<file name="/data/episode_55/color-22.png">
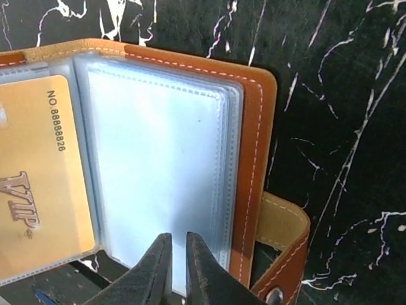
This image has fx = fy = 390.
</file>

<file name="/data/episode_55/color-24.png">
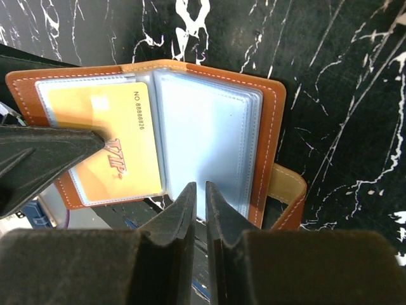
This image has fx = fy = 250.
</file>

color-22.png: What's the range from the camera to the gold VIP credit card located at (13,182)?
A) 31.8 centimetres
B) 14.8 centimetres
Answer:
B
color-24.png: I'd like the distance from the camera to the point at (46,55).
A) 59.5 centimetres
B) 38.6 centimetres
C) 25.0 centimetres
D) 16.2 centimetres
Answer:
C
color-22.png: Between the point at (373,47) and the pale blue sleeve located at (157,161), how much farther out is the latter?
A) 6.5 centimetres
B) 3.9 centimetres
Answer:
B
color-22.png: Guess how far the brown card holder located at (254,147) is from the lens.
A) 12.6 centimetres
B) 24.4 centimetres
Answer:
A
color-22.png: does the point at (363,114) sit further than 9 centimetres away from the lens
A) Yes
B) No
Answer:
A
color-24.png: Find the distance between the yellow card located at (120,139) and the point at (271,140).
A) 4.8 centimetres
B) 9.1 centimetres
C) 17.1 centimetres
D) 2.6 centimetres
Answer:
B
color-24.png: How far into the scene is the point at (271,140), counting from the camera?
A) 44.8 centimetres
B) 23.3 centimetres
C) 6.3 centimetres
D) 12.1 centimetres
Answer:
D
